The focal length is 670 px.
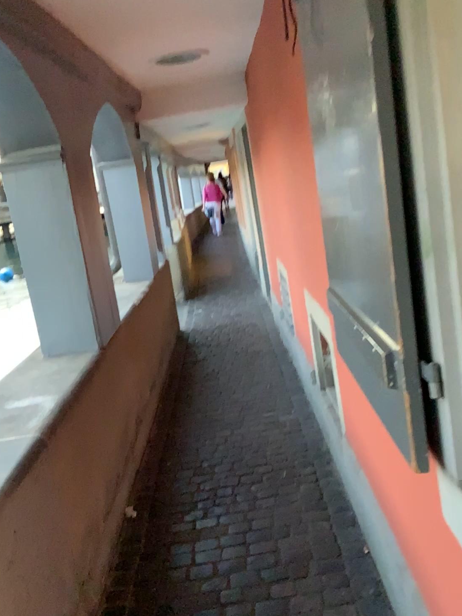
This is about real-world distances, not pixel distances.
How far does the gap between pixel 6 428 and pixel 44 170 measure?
1.31 meters

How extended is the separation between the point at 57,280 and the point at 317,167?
1874mm

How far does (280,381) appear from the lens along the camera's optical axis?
14.3 ft

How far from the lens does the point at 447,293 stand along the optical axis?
1104mm

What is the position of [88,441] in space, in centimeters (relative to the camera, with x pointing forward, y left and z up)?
(267, 57, -53)

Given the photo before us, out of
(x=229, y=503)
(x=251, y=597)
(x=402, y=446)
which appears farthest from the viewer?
(x=229, y=503)

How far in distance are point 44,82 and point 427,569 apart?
7.62 ft

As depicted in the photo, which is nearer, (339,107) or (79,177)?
(339,107)

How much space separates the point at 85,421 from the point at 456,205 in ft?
6.55

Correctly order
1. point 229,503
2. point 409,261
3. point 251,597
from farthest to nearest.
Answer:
point 229,503 → point 251,597 → point 409,261

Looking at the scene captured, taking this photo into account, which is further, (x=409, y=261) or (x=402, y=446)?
(x=402, y=446)

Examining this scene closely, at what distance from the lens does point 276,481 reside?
122 inches

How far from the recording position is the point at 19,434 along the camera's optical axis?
6.96 feet

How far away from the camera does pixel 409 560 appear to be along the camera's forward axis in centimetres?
176

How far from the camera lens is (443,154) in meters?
1.04

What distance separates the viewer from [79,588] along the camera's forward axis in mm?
2249

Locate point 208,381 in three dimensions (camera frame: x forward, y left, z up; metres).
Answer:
(4.58, 0.16, -0.50)

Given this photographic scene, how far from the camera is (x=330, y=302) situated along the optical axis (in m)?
1.81

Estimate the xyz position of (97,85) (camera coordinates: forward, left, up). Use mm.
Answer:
(3892, 773, 1293)

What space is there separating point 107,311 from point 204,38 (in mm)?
1529

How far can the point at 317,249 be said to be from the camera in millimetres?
3246

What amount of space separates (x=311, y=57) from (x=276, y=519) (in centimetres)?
187

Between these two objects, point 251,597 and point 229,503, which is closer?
point 251,597
